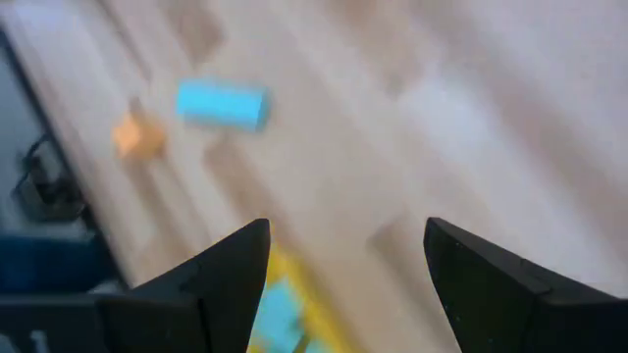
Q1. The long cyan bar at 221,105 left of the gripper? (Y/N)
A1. Y.

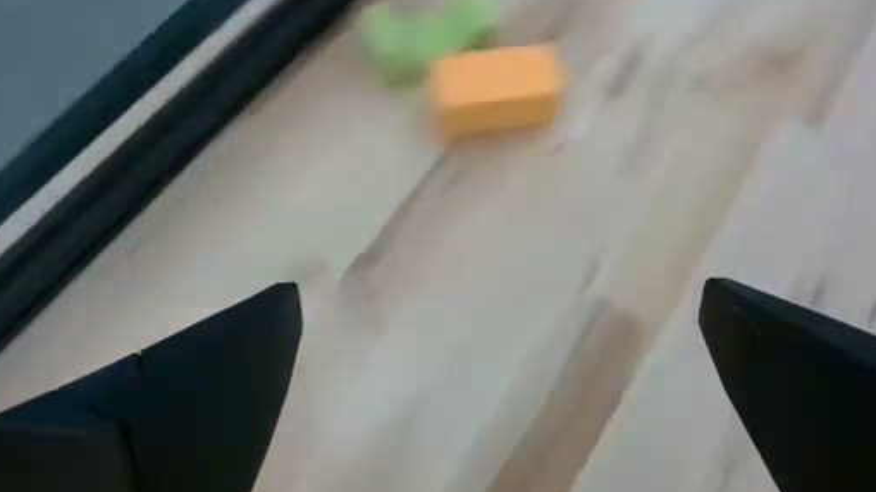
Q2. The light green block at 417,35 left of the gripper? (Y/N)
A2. Y.

